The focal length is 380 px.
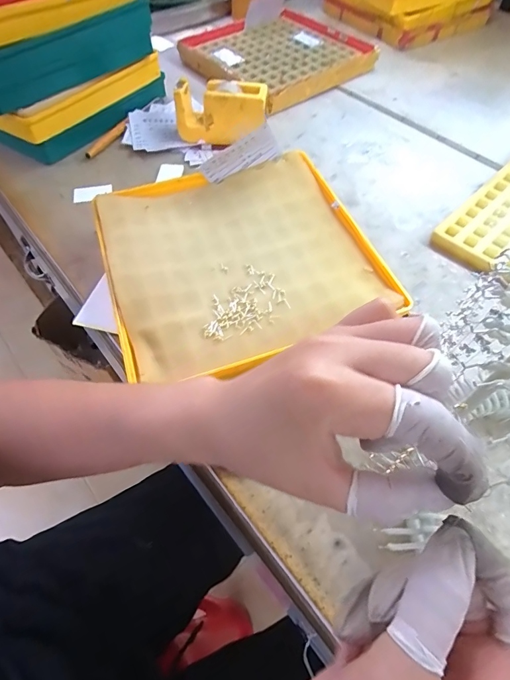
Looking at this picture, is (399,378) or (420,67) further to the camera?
(420,67)

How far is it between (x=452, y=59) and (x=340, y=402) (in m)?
0.960

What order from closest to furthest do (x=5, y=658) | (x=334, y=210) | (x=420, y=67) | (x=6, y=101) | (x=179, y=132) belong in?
(x=5, y=658) < (x=334, y=210) < (x=6, y=101) < (x=179, y=132) < (x=420, y=67)

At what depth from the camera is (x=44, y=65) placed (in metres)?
0.494

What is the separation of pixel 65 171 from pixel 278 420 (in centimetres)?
56.8

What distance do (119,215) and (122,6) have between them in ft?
1.143

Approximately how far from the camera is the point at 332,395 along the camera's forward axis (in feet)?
0.449

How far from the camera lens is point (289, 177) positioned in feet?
1.580

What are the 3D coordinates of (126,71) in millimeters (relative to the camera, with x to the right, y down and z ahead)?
(-197, -411, 589)

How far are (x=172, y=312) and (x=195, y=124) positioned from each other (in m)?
0.372

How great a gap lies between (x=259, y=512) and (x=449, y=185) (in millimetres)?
508

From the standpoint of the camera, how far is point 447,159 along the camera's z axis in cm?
58.8

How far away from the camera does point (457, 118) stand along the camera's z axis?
65.9 centimetres

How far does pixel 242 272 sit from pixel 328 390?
0.943ft

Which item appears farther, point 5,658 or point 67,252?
point 67,252

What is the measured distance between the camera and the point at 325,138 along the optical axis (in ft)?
2.035

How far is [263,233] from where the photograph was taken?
1.436 ft

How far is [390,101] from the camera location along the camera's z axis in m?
0.688

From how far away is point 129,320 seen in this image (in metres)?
0.366

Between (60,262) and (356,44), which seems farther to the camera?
(356,44)

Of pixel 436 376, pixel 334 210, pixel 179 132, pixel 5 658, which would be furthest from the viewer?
pixel 179 132

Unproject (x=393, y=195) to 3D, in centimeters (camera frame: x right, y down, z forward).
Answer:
(19.5, -20.3, 54.0)

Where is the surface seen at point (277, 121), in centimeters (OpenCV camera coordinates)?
(3.7, -36.1, 63.6)
